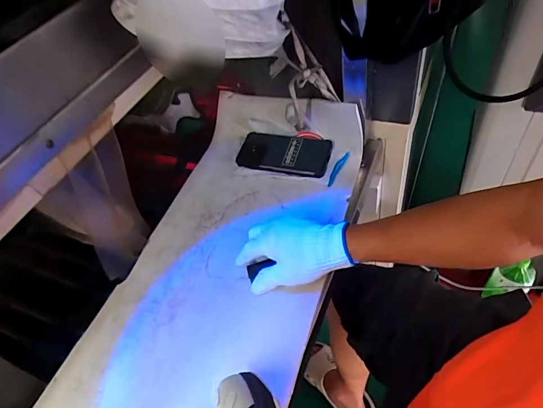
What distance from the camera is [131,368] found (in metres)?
0.489

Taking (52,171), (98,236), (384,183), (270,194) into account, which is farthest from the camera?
(384,183)

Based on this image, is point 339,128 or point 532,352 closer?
point 532,352

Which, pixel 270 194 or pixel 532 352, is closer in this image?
pixel 532 352

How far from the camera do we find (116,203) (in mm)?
562

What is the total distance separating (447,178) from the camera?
4.024 feet

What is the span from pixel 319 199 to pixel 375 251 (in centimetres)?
18.3

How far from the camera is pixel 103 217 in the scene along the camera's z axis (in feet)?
1.797

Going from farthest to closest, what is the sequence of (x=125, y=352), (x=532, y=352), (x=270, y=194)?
(x=270, y=194), (x=125, y=352), (x=532, y=352)

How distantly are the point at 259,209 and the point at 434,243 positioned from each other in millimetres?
297

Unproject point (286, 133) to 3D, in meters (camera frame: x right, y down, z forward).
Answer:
(0.028, -0.133, 0.699)

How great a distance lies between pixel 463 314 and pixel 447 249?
0.199 meters

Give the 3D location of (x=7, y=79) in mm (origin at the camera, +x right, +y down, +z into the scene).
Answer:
(-426, -201, 623)

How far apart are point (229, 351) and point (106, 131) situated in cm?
32.7

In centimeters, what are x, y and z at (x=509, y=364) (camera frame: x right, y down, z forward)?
(20.6, 13.8, 31.1)

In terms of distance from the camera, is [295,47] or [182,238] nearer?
[295,47]

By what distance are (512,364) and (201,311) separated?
0.373 metres

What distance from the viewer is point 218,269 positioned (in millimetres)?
559

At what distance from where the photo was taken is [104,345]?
20.19 inches

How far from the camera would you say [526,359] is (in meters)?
0.283

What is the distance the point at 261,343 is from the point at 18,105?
576 mm

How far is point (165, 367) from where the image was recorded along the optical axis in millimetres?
485

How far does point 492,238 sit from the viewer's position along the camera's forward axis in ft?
1.386
